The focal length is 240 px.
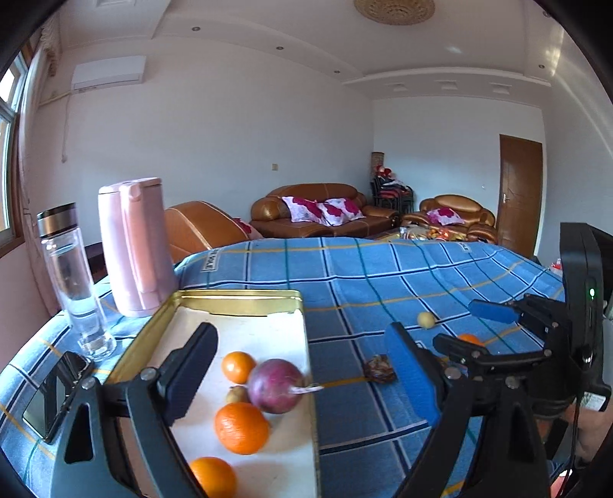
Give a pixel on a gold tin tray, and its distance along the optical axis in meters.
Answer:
(238, 297), 0.329 meters

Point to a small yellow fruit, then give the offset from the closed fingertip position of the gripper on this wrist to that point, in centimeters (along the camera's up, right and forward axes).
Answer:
(426, 320), offset (-5.1, 18.7, 16.9)

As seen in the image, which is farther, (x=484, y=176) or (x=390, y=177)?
(x=390, y=177)

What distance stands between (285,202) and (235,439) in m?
2.630

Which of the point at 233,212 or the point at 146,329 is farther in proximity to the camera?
the point at 233,212

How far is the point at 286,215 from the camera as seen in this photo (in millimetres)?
2589

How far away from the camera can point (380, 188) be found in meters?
3.874

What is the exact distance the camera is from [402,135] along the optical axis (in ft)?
12.166

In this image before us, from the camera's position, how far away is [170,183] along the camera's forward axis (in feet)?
6.678

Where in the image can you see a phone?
(58, 395)

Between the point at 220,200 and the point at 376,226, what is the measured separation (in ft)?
6.467

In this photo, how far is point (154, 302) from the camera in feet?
1.109

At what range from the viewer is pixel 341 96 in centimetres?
327.9

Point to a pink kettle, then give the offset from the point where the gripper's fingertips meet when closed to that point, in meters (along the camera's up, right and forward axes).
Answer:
(134, 245), offset (0.056, -0.221, 0.127)

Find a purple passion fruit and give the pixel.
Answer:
(276, 386)

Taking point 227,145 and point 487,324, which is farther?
point 227,145

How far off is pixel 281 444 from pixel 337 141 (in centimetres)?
402.4

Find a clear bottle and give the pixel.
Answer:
[73, 280]

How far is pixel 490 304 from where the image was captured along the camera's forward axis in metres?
0.168

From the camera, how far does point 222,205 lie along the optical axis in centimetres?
252.6

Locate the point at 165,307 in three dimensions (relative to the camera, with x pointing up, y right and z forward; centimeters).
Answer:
(-6.4, -18.8, 28.6)

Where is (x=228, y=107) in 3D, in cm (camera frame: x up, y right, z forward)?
(177.1, -81.2, 217.7)

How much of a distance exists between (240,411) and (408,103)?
500.4cm
